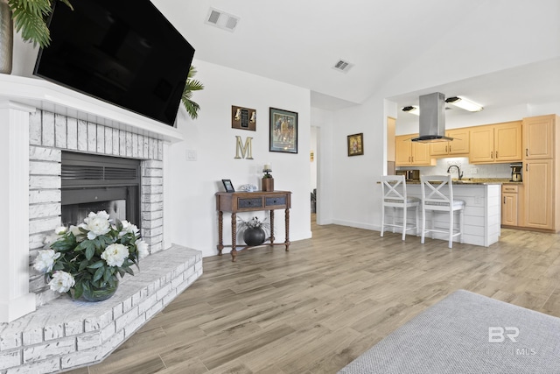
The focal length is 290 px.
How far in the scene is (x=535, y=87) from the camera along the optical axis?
4.57 meters

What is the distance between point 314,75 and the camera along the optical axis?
4.33 metres

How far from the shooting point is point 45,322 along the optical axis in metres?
1.40

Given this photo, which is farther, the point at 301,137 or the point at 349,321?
the point at 301,137

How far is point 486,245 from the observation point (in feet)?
13.0

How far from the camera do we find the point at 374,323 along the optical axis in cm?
182

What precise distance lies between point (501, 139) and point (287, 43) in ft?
16.1

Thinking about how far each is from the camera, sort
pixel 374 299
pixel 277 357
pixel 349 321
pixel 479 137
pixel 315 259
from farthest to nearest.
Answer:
pixel 479 137 > pixel 315 259 > pixel 374 299 > pixel 349 321 > pixel 277 357

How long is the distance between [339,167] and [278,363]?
188 inches

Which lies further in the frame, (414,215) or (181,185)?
(414,215)

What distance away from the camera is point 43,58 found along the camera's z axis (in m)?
1.51

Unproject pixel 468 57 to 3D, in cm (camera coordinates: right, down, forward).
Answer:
(271, -186, 414)

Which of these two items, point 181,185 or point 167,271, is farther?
point 181,185

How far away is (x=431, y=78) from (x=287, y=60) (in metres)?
2.39

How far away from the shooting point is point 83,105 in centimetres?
161

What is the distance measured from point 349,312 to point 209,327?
0.93 meters

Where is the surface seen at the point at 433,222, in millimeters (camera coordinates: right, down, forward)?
(2417, 551, 4535)

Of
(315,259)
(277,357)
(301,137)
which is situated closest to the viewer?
(277,357)

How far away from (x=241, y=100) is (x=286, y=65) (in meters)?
0.82

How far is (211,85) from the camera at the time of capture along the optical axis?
3535mm

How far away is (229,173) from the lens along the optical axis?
3711 millimetres

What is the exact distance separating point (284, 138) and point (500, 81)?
332 cm

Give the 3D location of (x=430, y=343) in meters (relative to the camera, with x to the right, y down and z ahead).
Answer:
(0.41, 0.43, 0.79)
